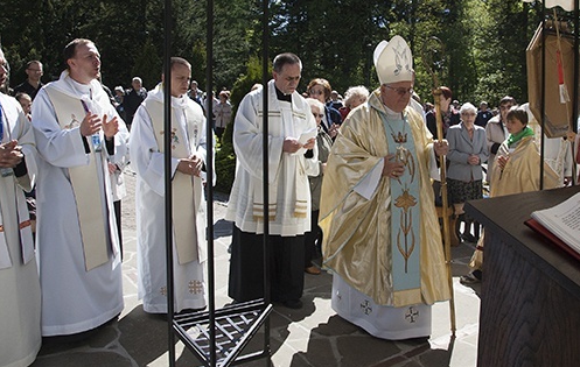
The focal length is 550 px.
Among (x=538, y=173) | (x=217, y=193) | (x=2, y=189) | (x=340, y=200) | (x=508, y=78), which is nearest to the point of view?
(x=2, y=189)

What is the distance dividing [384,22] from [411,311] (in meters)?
29.4

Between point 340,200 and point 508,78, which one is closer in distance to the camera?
point 340,200

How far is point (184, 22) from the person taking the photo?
2644 centimetres

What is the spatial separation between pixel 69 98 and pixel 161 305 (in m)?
1.71

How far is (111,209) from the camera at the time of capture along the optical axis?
4203mm

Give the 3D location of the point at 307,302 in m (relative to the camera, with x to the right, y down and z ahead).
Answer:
(0.15, 1.02, 4.77)

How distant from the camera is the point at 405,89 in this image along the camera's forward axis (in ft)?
13.1

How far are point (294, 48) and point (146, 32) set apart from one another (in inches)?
335

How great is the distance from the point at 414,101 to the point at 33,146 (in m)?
2.89

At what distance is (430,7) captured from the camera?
1180 inches

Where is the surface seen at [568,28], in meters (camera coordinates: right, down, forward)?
(2.48, -1.38, 4.73)

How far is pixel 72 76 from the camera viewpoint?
4044mm

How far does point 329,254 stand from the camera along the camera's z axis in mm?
4166

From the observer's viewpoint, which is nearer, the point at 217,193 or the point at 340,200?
the point at 340,200

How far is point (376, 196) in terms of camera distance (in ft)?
13.2

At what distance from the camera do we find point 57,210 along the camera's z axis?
153 inches

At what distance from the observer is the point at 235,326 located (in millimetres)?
2655

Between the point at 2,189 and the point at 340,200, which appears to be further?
the point at 340,200

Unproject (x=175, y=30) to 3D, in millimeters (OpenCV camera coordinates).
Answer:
(-5268, -7071, 25634)

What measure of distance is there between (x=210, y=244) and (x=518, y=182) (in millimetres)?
3779

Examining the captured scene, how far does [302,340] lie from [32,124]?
7.91 ft

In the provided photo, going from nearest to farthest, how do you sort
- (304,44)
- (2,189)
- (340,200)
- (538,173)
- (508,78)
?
1. (2,189)
2. (340,200)
3. (538,173)
4. (508,78)
5. (304,44)
